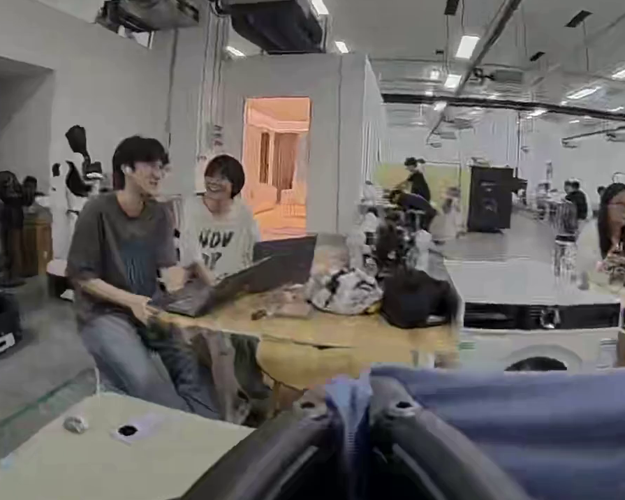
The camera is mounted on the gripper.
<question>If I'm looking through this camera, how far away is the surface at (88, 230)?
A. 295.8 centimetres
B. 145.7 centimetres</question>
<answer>B</answer>
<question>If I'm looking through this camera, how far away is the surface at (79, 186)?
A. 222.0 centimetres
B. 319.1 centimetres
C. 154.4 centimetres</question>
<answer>B</answer>
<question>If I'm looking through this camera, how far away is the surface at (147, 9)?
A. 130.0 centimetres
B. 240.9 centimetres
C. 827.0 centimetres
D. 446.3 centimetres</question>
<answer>D</answer>
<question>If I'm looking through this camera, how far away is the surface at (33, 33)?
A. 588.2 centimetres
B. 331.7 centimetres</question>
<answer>B</answer>
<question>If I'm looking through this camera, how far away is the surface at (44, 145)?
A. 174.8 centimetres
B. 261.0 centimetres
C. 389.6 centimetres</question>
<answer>C</answer>
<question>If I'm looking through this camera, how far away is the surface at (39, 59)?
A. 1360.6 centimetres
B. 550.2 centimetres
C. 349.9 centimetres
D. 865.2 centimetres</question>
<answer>C</answer>
